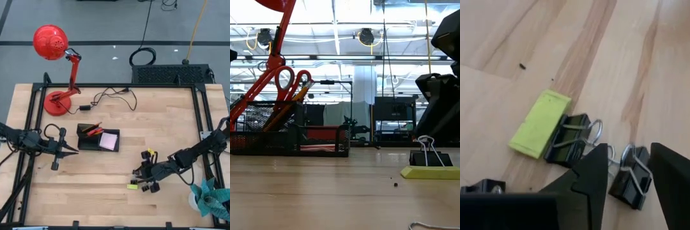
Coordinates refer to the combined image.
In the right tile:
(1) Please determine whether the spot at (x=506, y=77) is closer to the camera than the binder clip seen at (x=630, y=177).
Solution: nope
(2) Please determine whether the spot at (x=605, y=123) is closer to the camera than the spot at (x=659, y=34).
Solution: yep
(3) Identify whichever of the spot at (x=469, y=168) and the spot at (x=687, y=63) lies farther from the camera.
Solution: the spot at (x=687, y=63)
